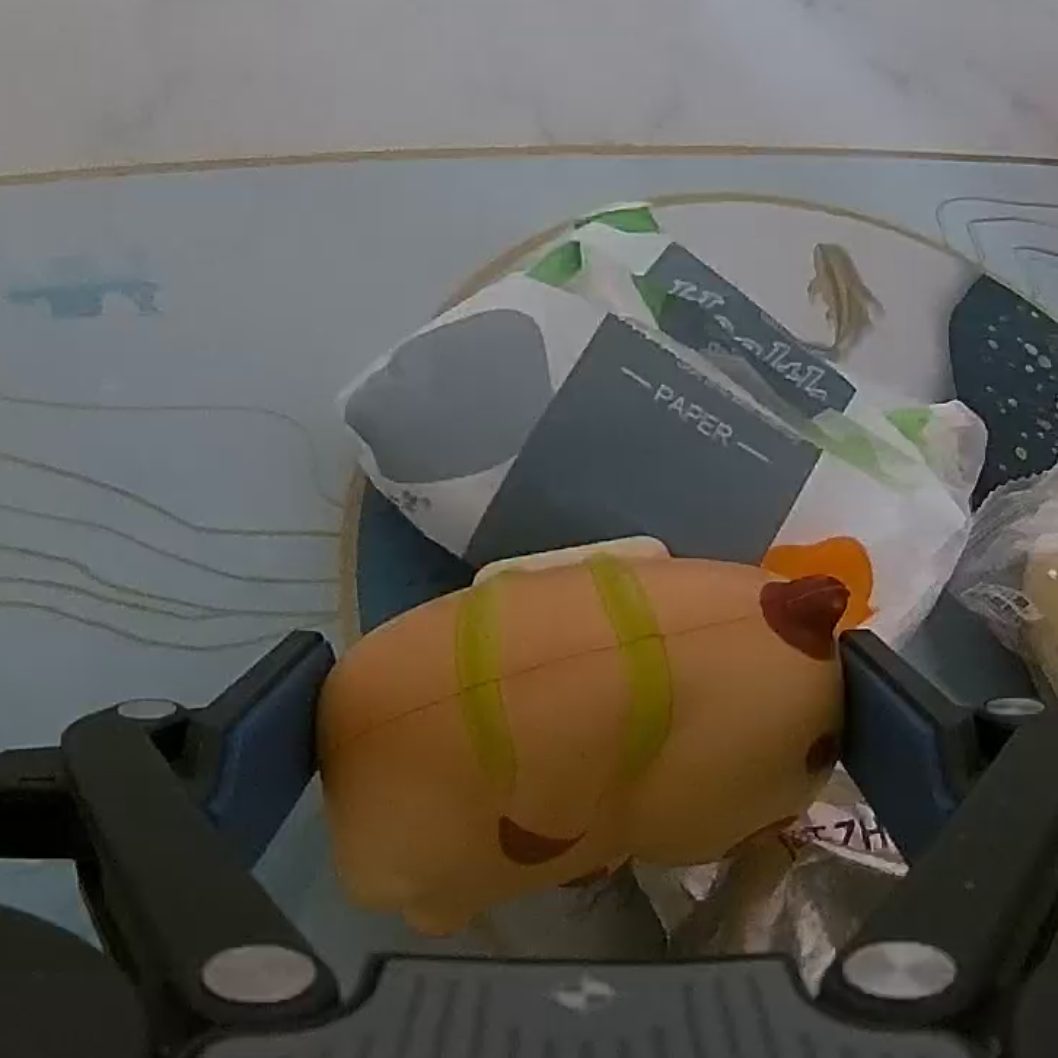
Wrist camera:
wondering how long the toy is about 0.064 m
